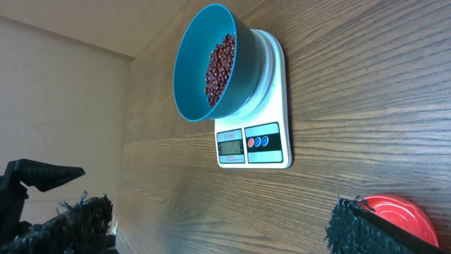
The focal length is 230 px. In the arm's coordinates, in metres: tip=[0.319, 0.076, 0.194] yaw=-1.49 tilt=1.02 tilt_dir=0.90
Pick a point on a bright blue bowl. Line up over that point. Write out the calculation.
Bright blue bowl: at (215, 22)
Where the gripper would land: (384, 187)
Offset right in the image ≈ -0.174 m
Offset up in the image ≈ 0.239 m
Image right, in the arm's axes = (cos(yaw), sin(yaw)) = (cos(-1.49), sin(-1.49)) = (0.081, -0.997)
Image up, in the arm's axes = (-sin(yaw), cos(yaw)) = (0.997, 0.081)
Move = offset right * image right + offset up * image up = -0.174 * (0.081, -0.997) + 0.239 * (0.997, 0.081) = (0.224, 0.193) m
Target = tip + move = (0.319, 0.076) + (0.224, 0.193) = (0.543, 0.269) m
Length of the move = sqrt(0.224^2 + 0.193^2) = 0.296 m
Lined up before moving (within 0.02 m)? 0.296 >= 0.02, so no
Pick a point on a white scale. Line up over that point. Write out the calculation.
White scale: at (251, 132)
Where the gripper would land: (384, 187)
Offset right in the image ≈ -0.162 m
Offset up in the image ≈ 0.072 m
Image right, in the arm's axes = (cos(yaw), sin(yaw)) = (cos(-1.49), sin(-1.49)) = (0.081, -0.997)
Image up, in the arm's axes = (-sin(yaw), cos(yaw)) = (0.997, 0.081)
Move = offset right * image right + offset up * image up = -0.162 * (0.081, -0.997) + 0.072 * (0.997, 0.081) = (0.059, 0.167) m
Target = tip + move = (0.319, 0.076) + (0.059, 0.167) = (0.378, 0.243) m
Length of the move = sqrt(0.059^2 + 0.167^2) = 0.177 m
Lined up before moving (within 0.02 m)? 0.177 >= 0.02, so no
